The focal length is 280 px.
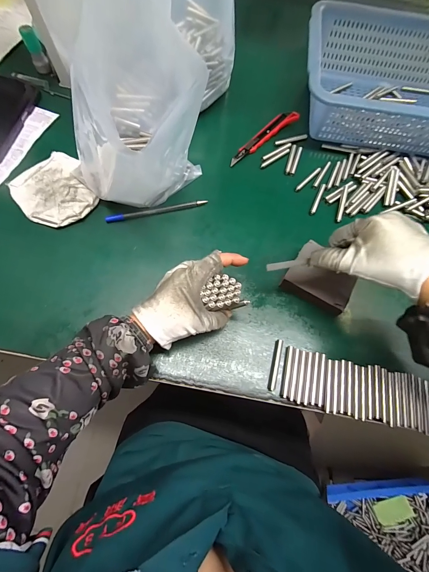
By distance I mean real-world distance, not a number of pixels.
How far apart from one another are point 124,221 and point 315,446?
93.8 centimetres

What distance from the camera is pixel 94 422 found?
0.68 meters

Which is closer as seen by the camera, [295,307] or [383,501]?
[295,307]

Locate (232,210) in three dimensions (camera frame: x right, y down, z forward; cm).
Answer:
(2.6, -11.0, 41.4)

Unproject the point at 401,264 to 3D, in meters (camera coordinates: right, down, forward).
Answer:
(0.162, -0.019, 0.246)

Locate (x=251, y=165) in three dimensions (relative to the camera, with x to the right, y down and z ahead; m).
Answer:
(0.058, -0.189, 0.445)

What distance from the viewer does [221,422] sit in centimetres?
53.9

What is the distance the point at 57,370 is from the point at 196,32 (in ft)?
1.60

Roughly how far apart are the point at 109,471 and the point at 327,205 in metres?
0.52

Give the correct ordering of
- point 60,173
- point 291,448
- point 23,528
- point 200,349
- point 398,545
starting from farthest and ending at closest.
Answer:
1. point 398,545
2. point 291,448
3. point 60,173
4. point 200,349
5. point 23,528

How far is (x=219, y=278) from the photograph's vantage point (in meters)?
0.32

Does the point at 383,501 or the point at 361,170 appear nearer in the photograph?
the point at 361,170

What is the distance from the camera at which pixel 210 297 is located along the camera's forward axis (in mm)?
308

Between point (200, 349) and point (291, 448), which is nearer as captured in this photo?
point (200, 349)

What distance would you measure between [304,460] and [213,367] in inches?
12.02

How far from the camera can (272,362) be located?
33.8cm

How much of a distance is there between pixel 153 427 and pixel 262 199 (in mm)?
403

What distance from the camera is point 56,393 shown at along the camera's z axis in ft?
0.81

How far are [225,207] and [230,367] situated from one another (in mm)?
224

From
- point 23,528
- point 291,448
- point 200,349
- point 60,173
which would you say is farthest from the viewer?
point 291,448

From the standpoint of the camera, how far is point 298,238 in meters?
0.40

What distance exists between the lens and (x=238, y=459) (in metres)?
0.37

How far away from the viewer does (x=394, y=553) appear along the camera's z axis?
0.80m
